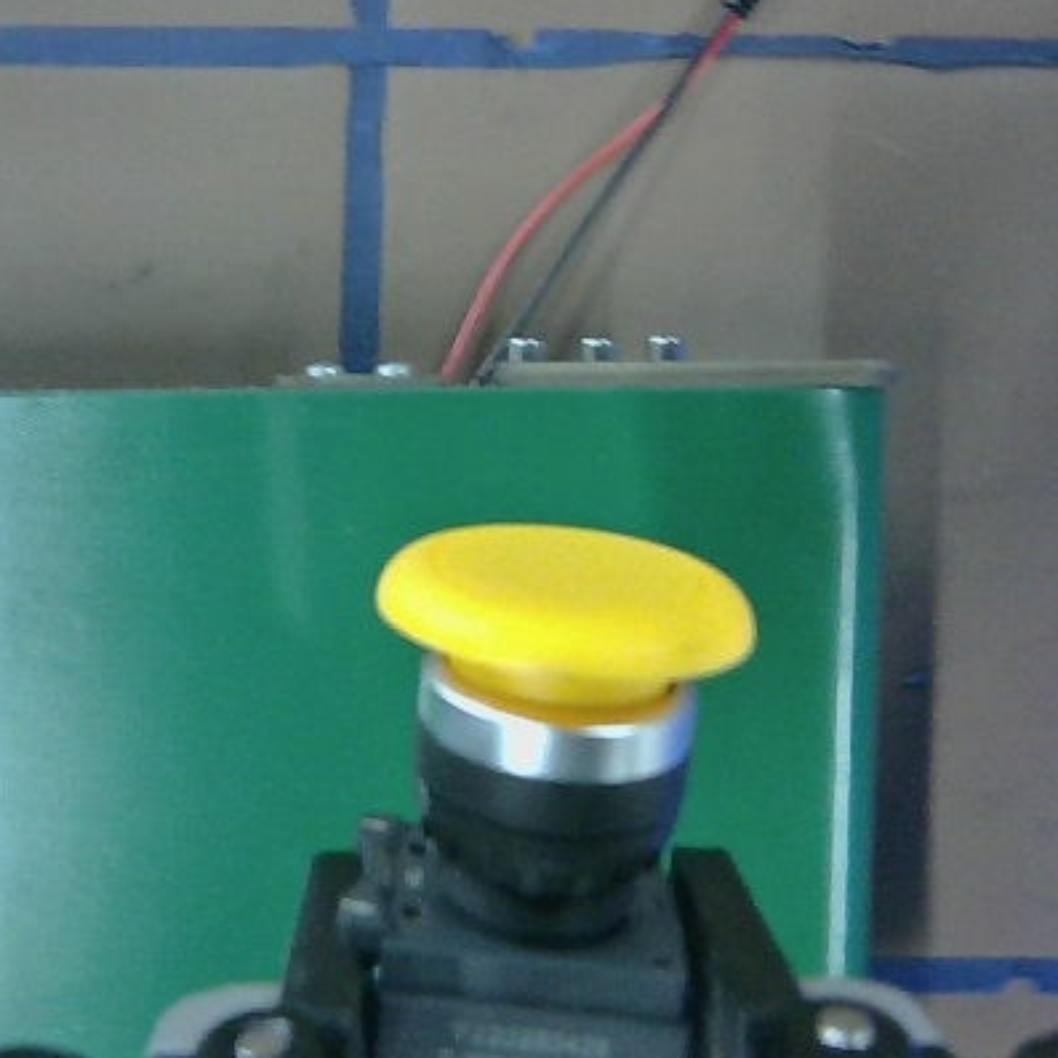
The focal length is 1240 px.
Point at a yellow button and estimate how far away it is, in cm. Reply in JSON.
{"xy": [571, 624], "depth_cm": 13.8}
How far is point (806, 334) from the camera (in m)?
0.317
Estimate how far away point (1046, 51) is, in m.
0.312
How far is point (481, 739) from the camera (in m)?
0.137
